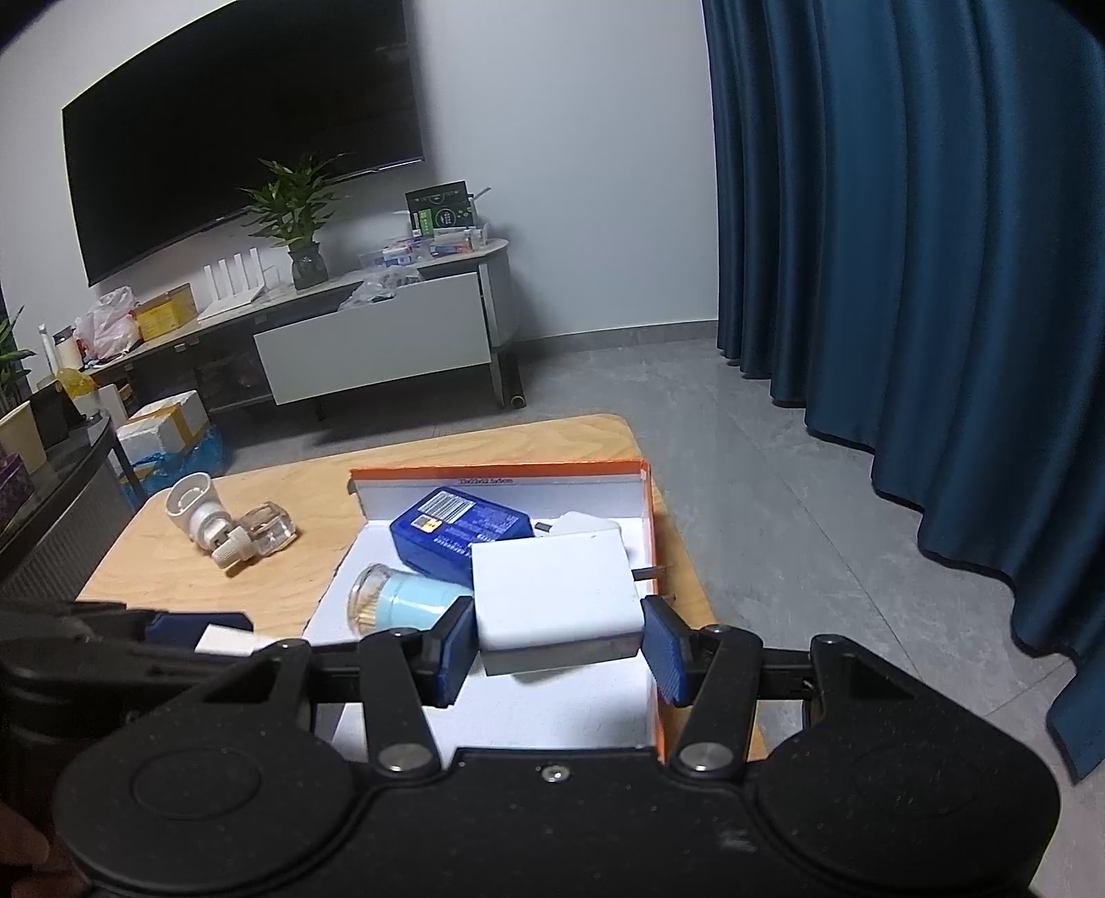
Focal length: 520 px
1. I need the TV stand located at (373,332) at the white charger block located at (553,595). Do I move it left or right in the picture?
Right
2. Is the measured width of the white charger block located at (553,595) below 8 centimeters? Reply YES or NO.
YES
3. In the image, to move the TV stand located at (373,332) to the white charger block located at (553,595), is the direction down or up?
Down
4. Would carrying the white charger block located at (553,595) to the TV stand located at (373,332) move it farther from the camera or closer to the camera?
Farther
